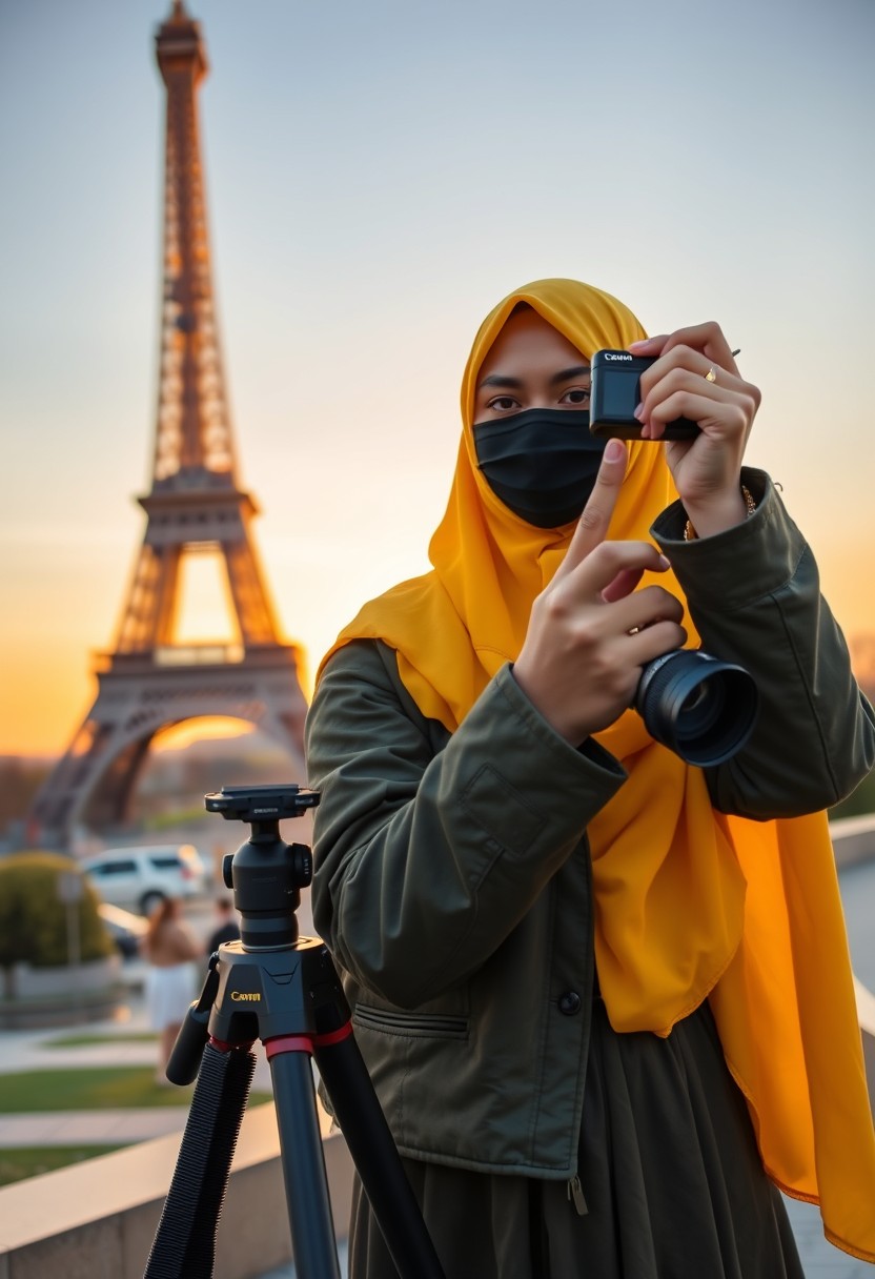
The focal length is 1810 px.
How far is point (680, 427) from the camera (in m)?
1.026
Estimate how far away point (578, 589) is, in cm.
96.5
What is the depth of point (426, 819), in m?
1.000
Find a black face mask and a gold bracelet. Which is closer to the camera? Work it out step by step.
Black face mask: at (540, 462), depth ≈ 118.4 cm
Gold bracelet: at (749, 507), depth ≈ 104.9 cm
Comparison: 104.9 < 118.4
Closer: gold bracelet
